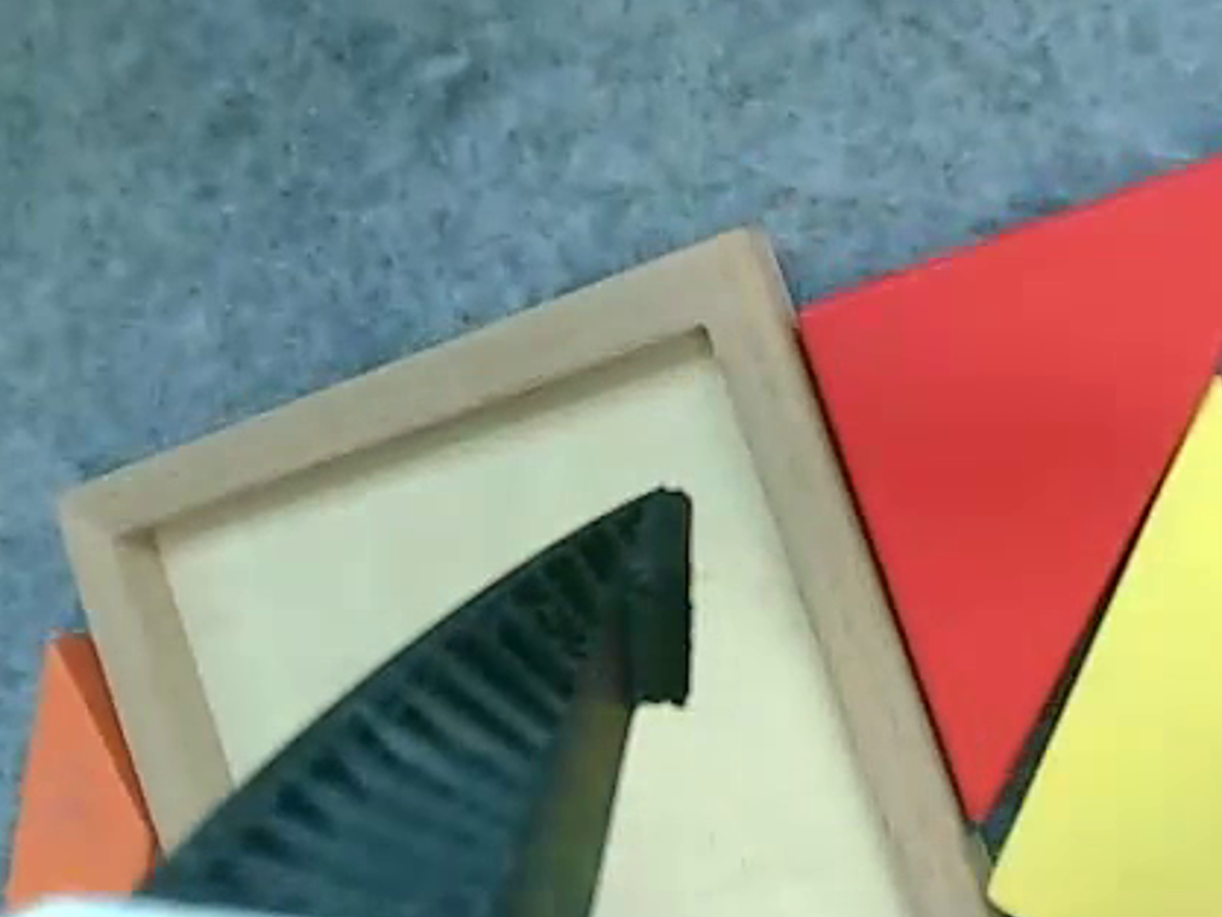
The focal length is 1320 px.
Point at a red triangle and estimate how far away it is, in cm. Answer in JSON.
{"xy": [1012, 385], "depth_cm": 16.2}
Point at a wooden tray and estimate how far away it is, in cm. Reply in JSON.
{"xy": [262, 561], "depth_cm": 20.1}
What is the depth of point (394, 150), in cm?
19.7
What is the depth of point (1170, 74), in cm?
16.2
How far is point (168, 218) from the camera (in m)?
0.210
